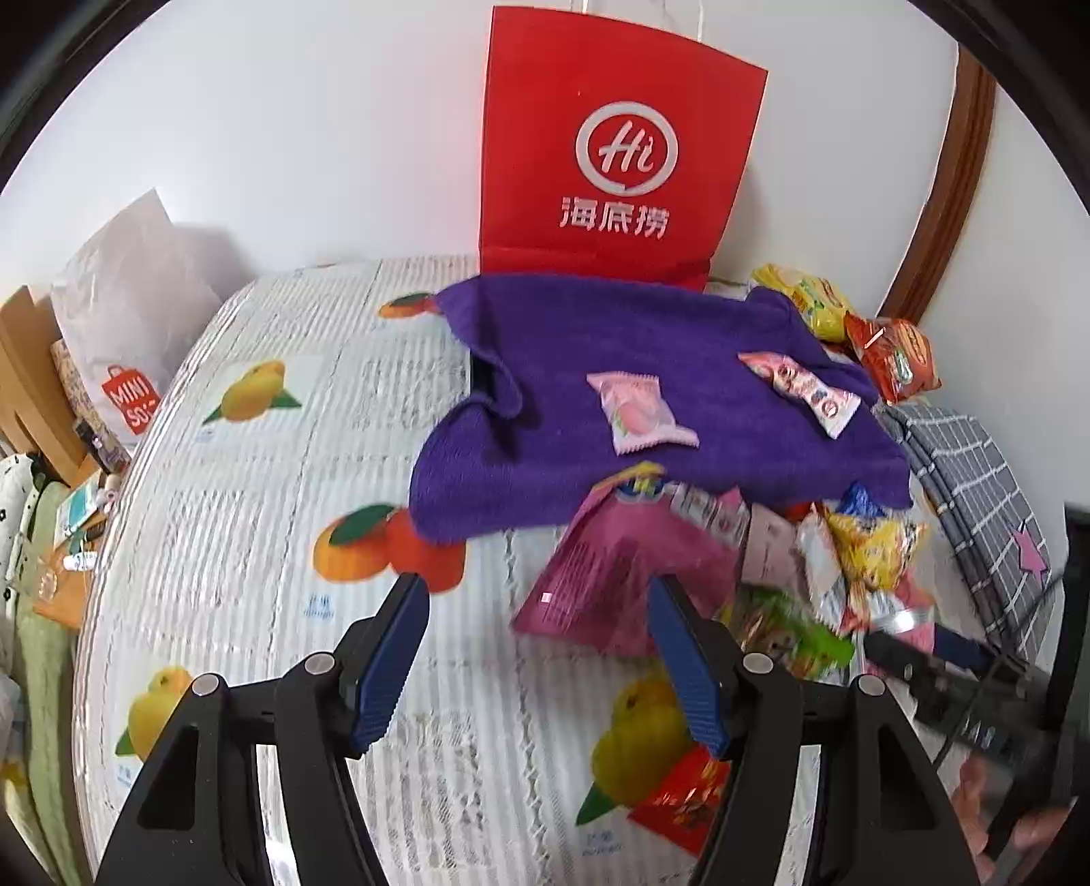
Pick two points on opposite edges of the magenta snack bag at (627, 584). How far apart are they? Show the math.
True size ~ 7.5 cm
Opposite edges: (614, 654), (648, 476)
Size in the image = sqrt((648 - 614)**2 + (654 - 476)**2) = 181 px
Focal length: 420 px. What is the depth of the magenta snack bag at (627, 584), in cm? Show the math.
Depth = focal length * true size / size in the image = 420 * 7.5 / 181 = 17.4 cm
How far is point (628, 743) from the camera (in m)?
0.157
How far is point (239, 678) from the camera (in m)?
0.148
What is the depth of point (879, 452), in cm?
25.7
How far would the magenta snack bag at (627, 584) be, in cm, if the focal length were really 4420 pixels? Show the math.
Depth = focal length * true size / size in the image = 4420 * 7.5 / 181 = 183.1 cm
